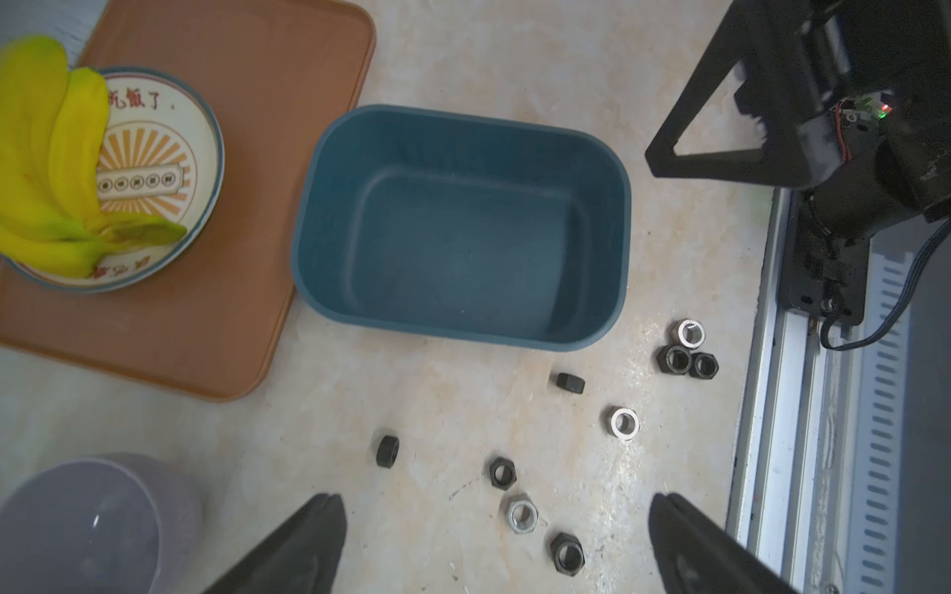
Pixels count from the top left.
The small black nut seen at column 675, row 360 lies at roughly 11.5 in from the camera.
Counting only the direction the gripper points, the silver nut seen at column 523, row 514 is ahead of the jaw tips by 4.3 in.
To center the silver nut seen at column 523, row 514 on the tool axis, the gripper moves 1.2 in to the right and 6.6 in down.
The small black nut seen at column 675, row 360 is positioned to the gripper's right.
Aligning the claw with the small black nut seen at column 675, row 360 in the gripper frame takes 6.5 in to the right and 3.0 in down.
